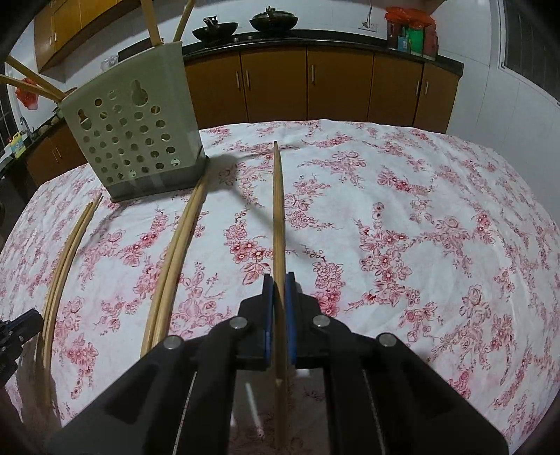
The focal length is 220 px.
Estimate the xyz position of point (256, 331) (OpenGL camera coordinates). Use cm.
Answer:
(-0.9, -3.9, -7.5)

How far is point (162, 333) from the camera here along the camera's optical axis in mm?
109

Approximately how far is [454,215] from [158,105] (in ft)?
0.953

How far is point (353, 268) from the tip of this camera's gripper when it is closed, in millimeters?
51

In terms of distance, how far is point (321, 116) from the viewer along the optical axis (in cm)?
123.9

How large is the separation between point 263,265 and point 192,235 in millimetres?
65

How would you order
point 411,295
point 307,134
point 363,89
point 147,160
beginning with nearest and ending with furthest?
1. point 411,295
2. point 147,160
3. point 307,134
4. point 363,89

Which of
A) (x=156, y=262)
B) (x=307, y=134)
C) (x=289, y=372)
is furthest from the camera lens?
(x=307, y=134)

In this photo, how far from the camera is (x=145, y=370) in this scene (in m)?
0.047

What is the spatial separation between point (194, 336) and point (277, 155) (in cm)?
19.5

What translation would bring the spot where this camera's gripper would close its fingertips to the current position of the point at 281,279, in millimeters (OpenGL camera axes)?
(1, 5, -2)

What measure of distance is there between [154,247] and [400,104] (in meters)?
1.592

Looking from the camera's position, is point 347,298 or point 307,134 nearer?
point 347,298

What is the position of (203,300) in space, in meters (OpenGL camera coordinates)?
(-0.048, -0.046, -0.127)

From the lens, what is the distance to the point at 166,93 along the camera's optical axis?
129 mm

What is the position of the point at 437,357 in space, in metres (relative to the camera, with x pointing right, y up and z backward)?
(0.098, -0.080, -0.087)

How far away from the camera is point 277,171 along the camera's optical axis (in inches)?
8.23

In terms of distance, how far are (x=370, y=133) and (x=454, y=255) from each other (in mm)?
216

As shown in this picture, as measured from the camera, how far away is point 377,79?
100.7 cm

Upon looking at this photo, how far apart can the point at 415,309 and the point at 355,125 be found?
0.912 ft

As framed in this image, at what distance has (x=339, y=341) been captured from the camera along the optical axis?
0.218ft

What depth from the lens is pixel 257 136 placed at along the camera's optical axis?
0.875 ft

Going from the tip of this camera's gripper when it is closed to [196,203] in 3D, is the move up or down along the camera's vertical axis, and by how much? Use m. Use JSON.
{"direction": "up", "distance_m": 0.059}

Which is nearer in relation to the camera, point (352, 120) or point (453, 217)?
point (453, 217)

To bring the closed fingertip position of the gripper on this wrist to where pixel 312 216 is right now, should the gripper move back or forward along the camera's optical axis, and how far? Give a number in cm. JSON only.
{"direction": "forward", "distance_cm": 4.2}

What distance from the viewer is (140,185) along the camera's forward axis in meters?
0.195

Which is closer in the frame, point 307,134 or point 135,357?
point 135,357
